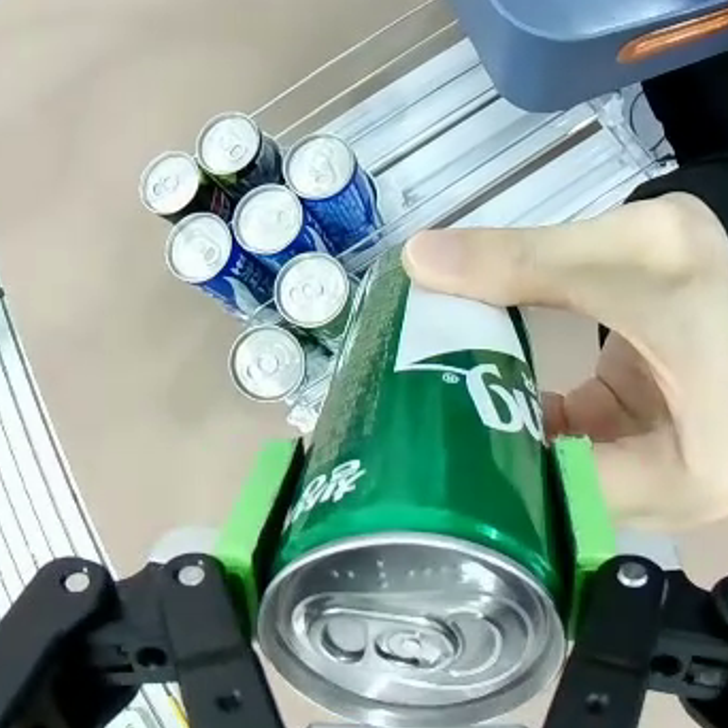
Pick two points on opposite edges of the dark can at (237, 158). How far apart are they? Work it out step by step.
True size ≈ 5.1 cm
Endpoints: (215, 181), (263, 133)
Apparent size = √((263 − 215)² + (181 − 133)²) = 68 px
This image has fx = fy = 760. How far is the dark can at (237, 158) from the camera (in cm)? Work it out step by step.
Depth = focal length × true size ÷ apparent size = 760 × 5.1 ÷ 68 = 57.0 cm
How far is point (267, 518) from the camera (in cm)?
11.8
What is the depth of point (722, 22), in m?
0.384
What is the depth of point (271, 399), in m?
0.496
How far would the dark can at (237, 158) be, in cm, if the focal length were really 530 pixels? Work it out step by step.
Depth = focal length × true size ÷ apparent size = 530 × 5.1 ÷ 68 = 39.8 cm
